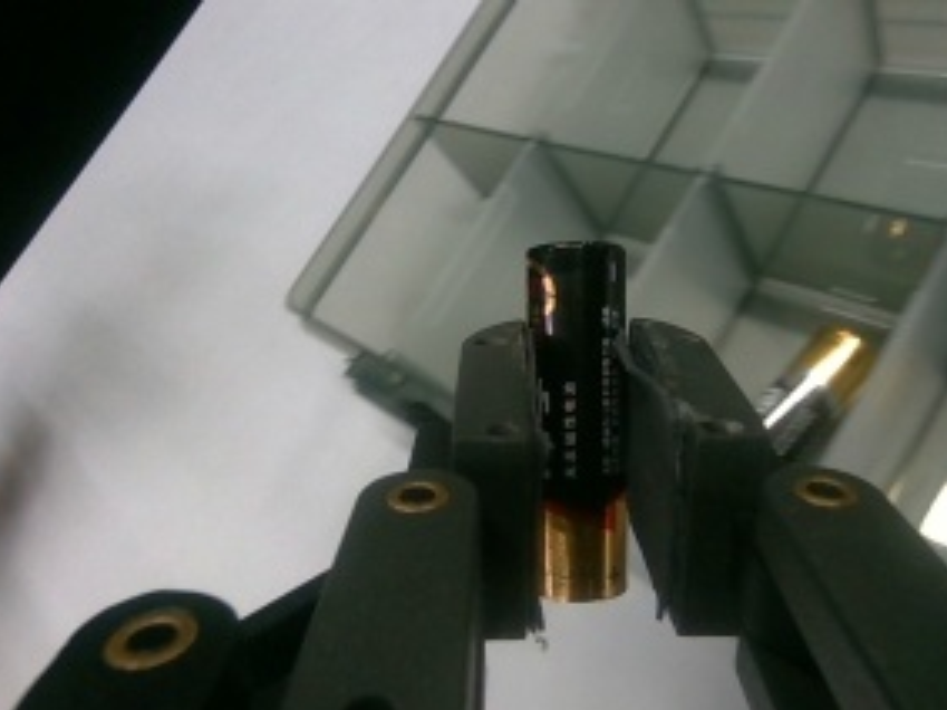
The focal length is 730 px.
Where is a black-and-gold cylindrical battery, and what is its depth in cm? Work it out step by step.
Location: (577, 319)
Endpoints: (575, 242), (579, 600)
Apparent span = sqrt((579 - 575)^2 + (600 - 242)^2) = 358 px
True span: about 4.6 cm
Distance = focal length * true span / apparent span = 730 * 4.6 / 358 = 9.4 cm
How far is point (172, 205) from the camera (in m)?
0.34
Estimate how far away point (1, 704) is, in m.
0.26
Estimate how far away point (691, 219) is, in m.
0.14
